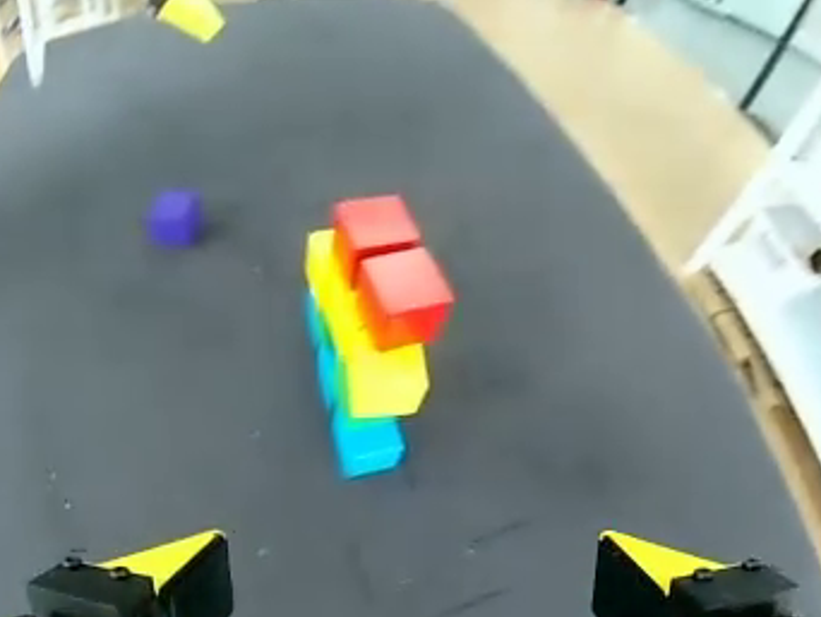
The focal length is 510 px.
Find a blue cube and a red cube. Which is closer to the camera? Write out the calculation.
Blue cube: at (370, 445), depth ≈ 26.2 cm
Red cube: at (402, 284), depth ≈ 20.7 cm
Comparison: 20.7 < 26.2
Answer: red cube
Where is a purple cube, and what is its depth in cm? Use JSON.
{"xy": [178, 210], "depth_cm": 31.6}
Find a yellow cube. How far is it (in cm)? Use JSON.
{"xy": [385, 385], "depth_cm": 21.8}
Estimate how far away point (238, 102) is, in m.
0.44
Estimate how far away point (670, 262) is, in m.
1.58
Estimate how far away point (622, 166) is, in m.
1.83
